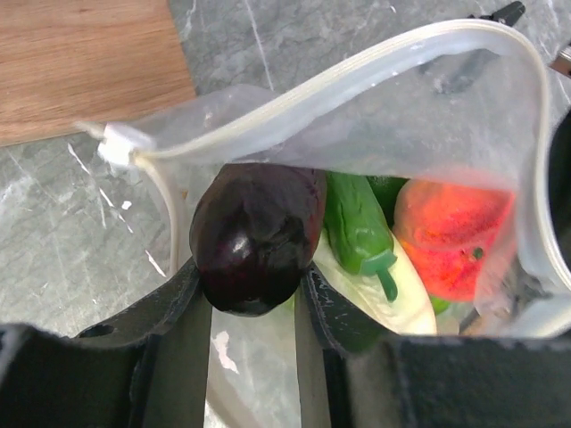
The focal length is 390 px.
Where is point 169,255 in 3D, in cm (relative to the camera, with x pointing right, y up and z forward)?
(-8.7, -3.1, 28.7)

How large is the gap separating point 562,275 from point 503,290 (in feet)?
0.09

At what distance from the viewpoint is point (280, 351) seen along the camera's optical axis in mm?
33

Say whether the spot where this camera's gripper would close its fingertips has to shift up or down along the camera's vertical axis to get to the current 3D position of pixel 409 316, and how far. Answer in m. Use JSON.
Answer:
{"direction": "down", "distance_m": 0.034}

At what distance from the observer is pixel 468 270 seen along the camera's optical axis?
20.1 centimetres

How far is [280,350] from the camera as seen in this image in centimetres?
3.3

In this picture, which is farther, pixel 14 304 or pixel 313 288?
pixel 14 304

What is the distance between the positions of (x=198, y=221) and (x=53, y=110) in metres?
0.22

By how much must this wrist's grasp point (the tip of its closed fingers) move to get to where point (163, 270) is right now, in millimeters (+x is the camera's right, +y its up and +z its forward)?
(-81, -24, 138)

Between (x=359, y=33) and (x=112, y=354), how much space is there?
0.41 meters

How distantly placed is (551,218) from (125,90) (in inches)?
11.12

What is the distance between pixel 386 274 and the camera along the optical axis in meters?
0.20

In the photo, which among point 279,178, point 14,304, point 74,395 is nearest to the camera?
point 74,395

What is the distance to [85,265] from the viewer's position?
0.891ft

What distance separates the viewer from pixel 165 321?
0.08m

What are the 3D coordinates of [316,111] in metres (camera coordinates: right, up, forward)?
(0.011, 0.036, 0.136)

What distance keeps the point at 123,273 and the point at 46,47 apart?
17.7 cm

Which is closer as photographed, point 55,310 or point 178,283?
point 178,283

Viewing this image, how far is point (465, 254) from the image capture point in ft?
0.66

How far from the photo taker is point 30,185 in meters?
0.27

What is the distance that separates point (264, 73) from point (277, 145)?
0.23m

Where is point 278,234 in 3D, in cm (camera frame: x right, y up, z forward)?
(-0.2, -0.6, 11.2)

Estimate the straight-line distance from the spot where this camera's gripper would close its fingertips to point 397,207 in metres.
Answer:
0.10

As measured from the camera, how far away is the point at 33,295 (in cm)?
25.8

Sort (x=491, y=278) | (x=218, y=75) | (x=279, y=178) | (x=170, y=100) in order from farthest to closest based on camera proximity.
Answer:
(x=218, y=75) → (x=170, y=100) → (x=491, y=278) → (x=279, y=178)

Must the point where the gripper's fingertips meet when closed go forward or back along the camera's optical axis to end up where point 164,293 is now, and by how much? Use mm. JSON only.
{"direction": "back", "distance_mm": 50}

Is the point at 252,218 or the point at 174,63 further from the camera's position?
the point at 174,63
